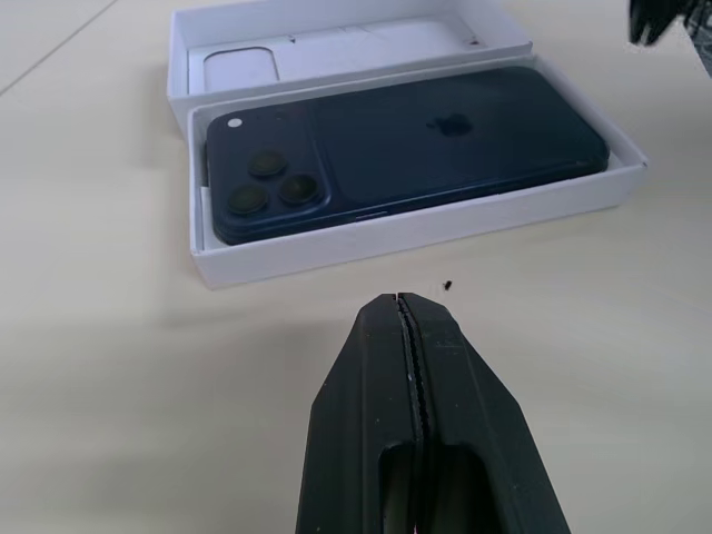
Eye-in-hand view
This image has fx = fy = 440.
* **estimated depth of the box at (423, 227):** 15.8 cm
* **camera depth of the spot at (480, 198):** 15.6 cm
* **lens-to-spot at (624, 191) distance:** 16.9 cm
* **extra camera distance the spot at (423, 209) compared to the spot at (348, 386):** 8.6 cm
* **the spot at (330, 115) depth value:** 19.3 cm
